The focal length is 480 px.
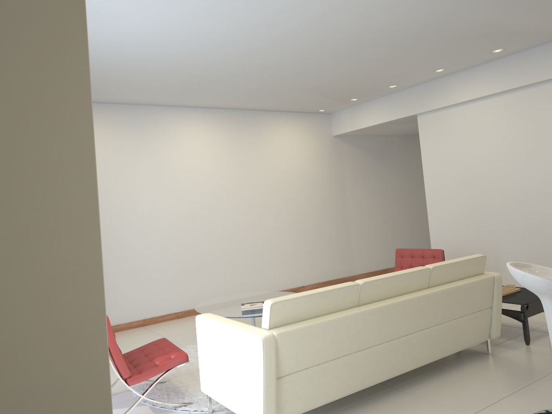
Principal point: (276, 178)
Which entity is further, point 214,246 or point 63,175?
point 214,246

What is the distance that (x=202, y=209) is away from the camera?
7429 millimetres

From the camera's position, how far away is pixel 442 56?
5.96 metres

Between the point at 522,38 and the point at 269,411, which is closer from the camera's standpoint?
the point at 269,411

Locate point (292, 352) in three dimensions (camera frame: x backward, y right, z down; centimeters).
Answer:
(-302, 10, 110)

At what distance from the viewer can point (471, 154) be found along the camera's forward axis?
6764mm

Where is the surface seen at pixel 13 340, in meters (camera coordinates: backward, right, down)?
(-0.85, -0.47, 0.29)

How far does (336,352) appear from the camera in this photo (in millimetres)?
3243

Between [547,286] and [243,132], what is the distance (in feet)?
18.9

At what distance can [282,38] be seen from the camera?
4.80 metres

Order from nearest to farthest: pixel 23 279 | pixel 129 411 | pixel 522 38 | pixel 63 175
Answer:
pixel 23 279, pixel 63 175, pixel 129 411, pixel 522 38

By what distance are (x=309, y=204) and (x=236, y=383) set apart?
558cm

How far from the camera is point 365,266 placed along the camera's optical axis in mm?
9205

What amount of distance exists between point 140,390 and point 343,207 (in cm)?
558

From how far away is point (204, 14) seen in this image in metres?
4.06

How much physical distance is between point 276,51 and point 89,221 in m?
4.52

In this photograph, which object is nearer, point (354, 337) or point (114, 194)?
point (354, 337)

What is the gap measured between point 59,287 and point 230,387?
2.63 meters

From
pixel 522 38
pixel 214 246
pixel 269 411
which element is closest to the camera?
pixel 269 411

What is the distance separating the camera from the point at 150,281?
22.5 feet

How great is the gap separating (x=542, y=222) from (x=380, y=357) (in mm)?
3664

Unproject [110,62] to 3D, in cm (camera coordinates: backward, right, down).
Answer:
(-507, -175, -124)

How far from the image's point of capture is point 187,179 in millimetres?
7335
